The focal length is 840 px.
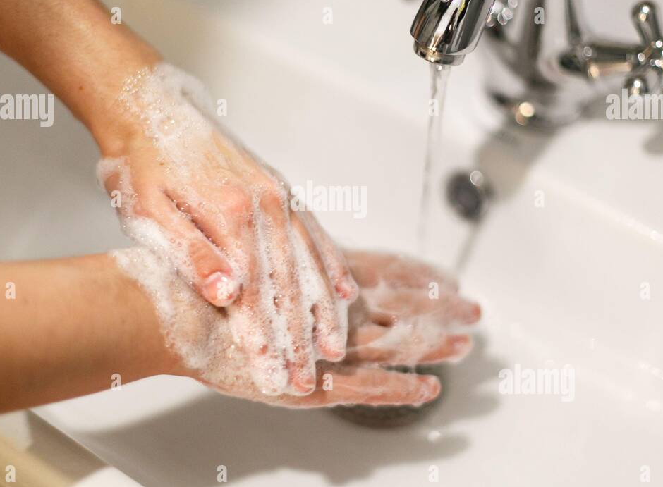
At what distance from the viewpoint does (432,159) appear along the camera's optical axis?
76 cm

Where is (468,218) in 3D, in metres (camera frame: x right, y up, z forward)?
(0.13, 0.02, 0.80)

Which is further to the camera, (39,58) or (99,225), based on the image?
(99,225)

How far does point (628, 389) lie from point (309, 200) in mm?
356

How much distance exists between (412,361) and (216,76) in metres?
0.38

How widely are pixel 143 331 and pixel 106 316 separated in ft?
0.10

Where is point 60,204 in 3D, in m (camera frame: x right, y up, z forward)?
(-0.27, 0.04, 0.84)

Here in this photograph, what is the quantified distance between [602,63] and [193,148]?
0.34 m

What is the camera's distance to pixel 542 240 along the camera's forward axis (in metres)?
0.76

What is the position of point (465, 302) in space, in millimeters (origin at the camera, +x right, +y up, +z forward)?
(114, -50, 714)

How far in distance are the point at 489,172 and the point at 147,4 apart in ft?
1.30

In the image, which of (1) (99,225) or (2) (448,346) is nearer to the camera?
(2) (448,346)

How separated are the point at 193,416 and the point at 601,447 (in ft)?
1.15

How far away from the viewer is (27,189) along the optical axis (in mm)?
818

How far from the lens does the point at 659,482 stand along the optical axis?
2.27 ft

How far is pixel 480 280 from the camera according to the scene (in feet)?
2.69

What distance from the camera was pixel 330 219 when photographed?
868 mm

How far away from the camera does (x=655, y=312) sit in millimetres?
726

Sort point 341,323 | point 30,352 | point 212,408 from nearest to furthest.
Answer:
point 30,352
point 341,323
point 212,408

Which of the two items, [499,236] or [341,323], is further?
[499,236]

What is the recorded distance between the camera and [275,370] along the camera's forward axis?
59 cm

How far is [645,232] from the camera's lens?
696mm

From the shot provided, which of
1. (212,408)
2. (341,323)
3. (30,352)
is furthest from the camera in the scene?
(212,408)
